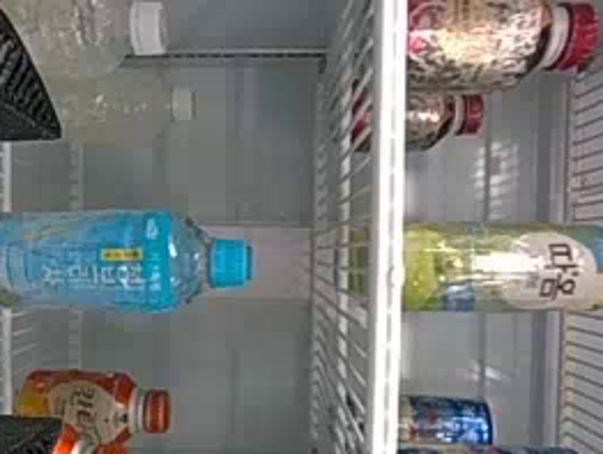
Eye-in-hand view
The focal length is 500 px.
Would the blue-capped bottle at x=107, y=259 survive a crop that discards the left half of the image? no
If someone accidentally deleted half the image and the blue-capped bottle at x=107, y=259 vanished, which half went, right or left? left
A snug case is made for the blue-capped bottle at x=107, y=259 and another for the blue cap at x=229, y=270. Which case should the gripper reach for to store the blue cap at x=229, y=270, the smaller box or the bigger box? the smaller box
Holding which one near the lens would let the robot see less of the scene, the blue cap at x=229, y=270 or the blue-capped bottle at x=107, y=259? the blue-capped bottle
